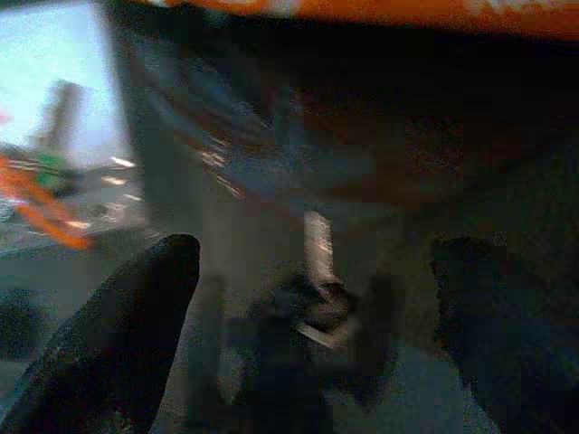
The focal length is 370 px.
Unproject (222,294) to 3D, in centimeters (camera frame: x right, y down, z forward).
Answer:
(-2.4, 2.9, 13.2)

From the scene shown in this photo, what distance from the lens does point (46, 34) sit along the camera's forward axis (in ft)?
0.49

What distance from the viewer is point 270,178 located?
0.15 m

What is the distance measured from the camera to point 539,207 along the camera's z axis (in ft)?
0.48

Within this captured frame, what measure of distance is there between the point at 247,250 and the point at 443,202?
0.08m

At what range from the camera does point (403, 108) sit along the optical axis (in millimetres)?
155

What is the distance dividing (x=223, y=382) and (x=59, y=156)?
0.330 ft

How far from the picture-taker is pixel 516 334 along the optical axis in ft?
0.21

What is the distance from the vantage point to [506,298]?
0.231 feet

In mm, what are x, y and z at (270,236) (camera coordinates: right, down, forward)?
(-7, 9, 139)

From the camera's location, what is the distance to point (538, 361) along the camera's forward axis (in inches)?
2.39

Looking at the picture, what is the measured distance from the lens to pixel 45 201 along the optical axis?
0.13m

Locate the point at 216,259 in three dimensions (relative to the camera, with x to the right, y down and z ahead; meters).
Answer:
(-0.027, 0.017, 0.136)

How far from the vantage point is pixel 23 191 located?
0.420 feet

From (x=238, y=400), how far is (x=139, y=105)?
0.12 metres

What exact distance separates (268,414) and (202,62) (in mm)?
140

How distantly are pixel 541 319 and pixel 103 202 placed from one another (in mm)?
134

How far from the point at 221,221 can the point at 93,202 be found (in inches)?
1.82
